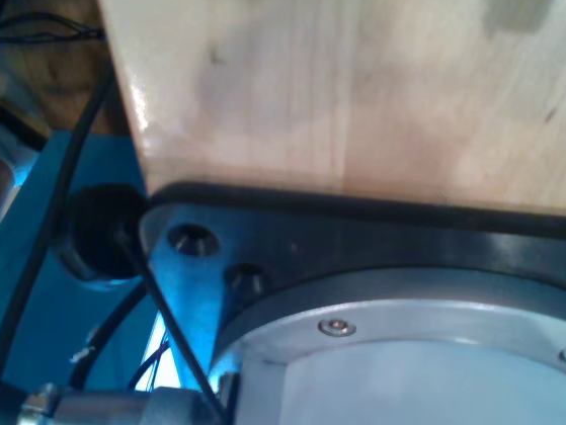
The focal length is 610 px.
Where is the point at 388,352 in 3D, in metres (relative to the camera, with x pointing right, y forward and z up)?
(0.023, 0.135, -0.031)

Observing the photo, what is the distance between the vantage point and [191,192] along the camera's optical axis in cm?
13.4

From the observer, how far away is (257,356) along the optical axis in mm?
153

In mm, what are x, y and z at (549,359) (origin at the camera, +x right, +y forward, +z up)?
(60, 138, -33)

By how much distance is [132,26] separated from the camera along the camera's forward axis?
10.8 centimetres

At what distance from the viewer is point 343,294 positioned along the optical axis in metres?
0.131

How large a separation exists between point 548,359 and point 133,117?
10.4cm

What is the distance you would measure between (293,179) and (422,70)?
0.120ft

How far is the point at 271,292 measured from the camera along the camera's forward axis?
14.2cm

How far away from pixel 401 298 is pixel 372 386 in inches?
0.79

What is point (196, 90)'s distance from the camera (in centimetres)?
11.6

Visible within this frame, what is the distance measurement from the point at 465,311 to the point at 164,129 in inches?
2.85

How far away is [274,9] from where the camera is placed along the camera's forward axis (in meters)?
0.102

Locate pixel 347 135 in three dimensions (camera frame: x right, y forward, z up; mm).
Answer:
(13, 119, 15)

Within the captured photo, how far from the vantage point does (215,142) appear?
12.5 cm

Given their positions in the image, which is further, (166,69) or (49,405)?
(49,405)

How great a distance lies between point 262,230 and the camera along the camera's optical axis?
13.4 cm

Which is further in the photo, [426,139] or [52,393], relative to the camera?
[52,393]

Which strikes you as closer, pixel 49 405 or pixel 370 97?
pixel 370 97

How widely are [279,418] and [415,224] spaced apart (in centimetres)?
5.4

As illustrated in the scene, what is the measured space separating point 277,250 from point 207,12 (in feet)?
0.182
